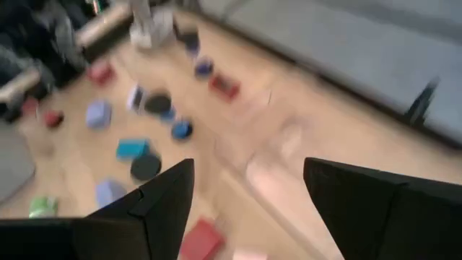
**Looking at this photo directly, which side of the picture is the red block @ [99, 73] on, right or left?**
left

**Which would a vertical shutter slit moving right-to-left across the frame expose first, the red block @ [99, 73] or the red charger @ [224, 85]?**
the red charger

